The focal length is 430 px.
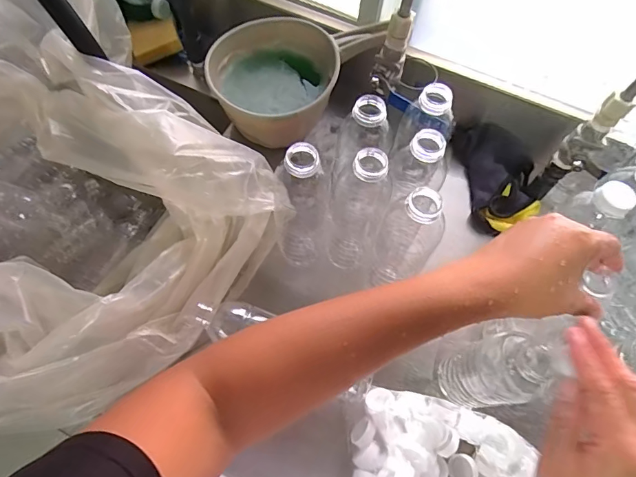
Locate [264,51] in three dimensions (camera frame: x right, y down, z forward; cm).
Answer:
(-7.9, -27.8, 64.0)

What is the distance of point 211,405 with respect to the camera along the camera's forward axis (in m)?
0.276

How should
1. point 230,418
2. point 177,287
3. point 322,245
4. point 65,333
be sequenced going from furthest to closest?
point 322,245 > point 177,287 > point 65,333 > point 230,418

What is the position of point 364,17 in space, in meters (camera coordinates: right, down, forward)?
(0.074, -0.349, 0.680)

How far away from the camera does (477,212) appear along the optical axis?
0.598 m

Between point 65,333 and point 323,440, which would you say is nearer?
point 65,333

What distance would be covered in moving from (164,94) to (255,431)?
0.402m

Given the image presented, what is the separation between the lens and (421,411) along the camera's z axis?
47.4 centimetres

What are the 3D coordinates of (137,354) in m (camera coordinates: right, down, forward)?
(-0.197, 0.126, 0.468)

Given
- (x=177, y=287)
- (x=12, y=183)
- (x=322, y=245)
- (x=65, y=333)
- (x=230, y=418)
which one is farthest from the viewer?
(x=12, y=183)

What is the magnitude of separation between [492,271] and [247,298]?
1.089ft

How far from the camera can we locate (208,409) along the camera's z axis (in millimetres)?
273

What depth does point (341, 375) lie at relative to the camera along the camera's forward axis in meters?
0.298

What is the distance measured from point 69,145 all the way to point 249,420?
0.399m

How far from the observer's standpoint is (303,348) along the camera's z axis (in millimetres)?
294

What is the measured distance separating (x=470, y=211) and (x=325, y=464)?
38.6cm

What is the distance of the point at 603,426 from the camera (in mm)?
274

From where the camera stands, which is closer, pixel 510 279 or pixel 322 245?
pixel 510 279

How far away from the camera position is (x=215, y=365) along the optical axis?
0.946 feet

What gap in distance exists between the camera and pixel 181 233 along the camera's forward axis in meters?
0.538

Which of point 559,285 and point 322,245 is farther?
point 322,245

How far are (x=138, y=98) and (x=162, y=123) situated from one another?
50mm

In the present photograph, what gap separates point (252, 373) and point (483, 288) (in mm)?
170
